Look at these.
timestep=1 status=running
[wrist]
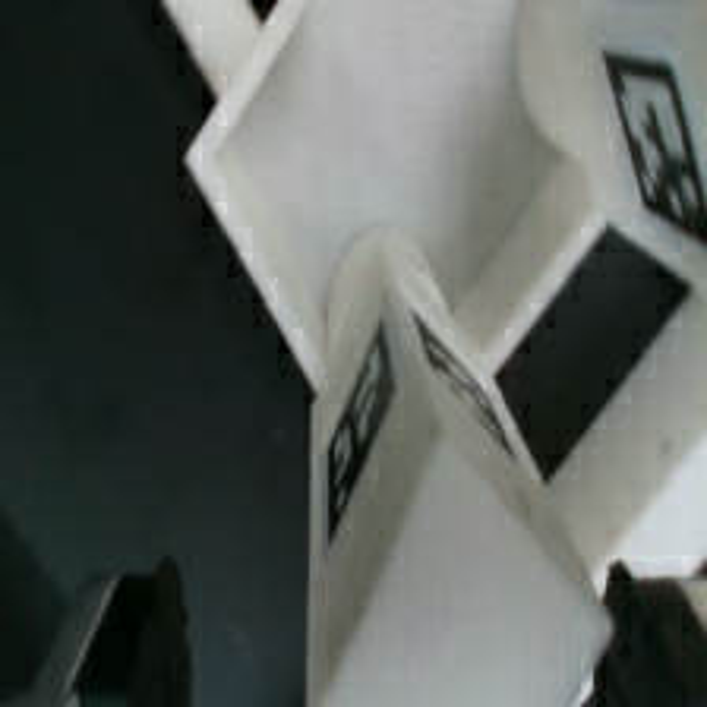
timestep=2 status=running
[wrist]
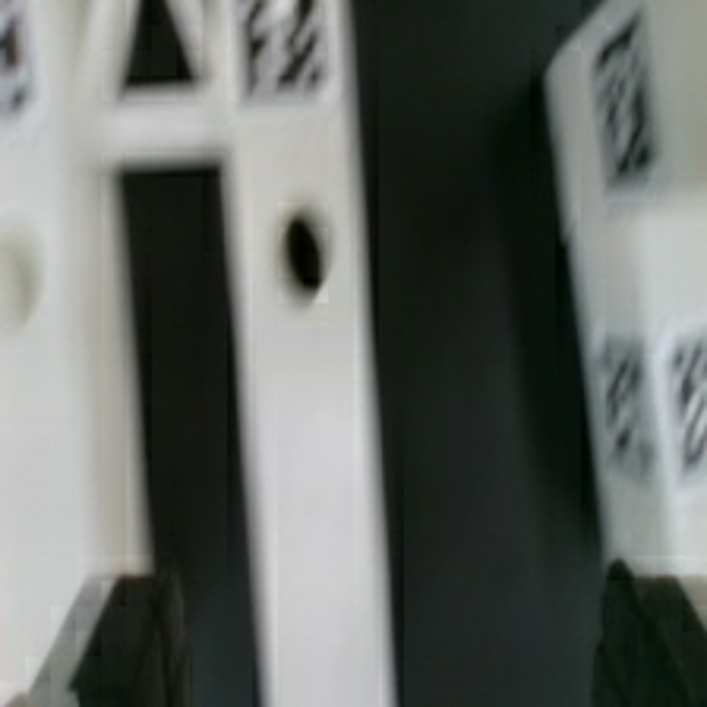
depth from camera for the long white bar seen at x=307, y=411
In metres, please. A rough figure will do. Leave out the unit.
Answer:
0.12
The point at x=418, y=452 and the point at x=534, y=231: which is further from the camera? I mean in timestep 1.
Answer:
point at x=534, y=231
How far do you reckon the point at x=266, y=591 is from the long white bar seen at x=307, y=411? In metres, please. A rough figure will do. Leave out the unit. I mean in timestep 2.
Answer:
0.03
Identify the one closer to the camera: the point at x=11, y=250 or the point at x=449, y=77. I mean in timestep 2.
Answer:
point at x=11, y=250
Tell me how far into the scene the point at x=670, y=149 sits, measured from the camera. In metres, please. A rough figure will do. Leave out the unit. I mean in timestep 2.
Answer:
0.11
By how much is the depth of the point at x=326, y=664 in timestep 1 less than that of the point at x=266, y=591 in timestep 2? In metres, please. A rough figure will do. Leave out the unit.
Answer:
0.05
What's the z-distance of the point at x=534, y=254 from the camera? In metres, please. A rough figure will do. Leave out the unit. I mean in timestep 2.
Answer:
0.15
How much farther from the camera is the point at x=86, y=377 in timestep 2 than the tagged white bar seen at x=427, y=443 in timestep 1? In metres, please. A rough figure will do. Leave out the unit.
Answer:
0.06
